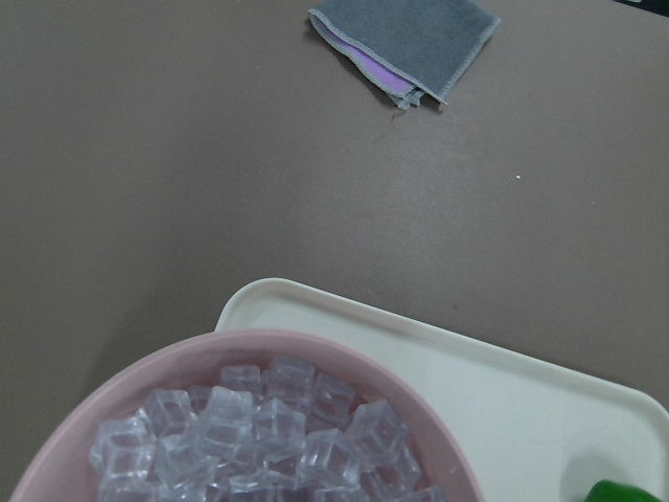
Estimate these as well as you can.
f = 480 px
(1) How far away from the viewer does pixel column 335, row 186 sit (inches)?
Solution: 14.3
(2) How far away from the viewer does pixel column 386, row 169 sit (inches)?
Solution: 14.7
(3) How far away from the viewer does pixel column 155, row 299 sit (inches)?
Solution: 12.6
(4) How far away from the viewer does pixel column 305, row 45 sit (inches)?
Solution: 15.9
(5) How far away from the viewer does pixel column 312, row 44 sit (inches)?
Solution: 16.0
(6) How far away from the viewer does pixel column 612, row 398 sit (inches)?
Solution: 12.9
